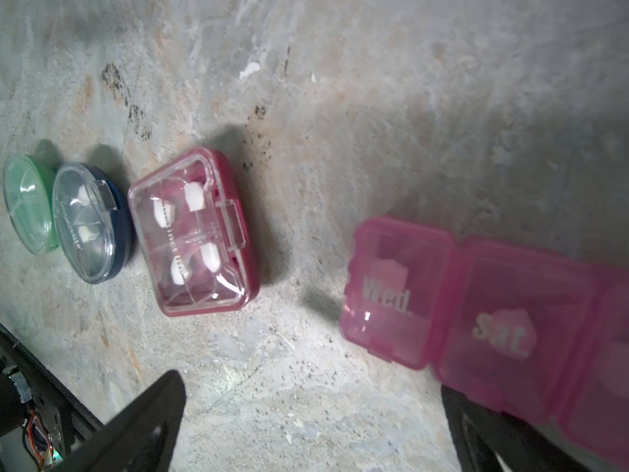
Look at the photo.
Pixel (559, 131) sits 8 centimeters from the camera.
Pixel (167, 44) sits 13 centimeters from the camera.
Pixel (233, 375) sits 15 centimeters from the camera.
Pixel (197, 26) sits 12 centimeters from the camera.
